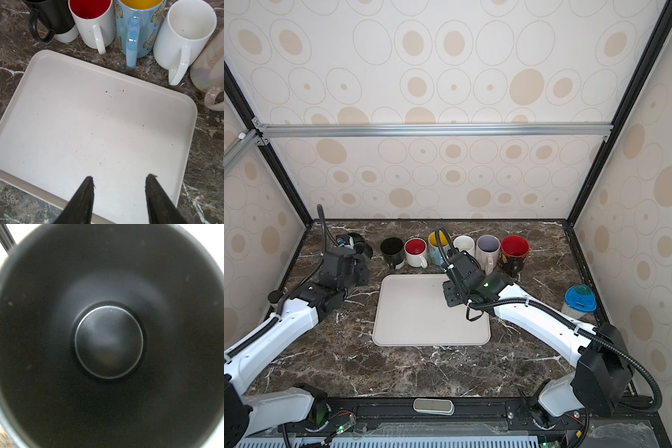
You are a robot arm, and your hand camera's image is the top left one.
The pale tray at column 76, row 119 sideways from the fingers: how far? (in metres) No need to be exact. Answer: 0.09m to the left
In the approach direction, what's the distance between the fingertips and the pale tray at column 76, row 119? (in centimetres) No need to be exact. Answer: roughly 17cm
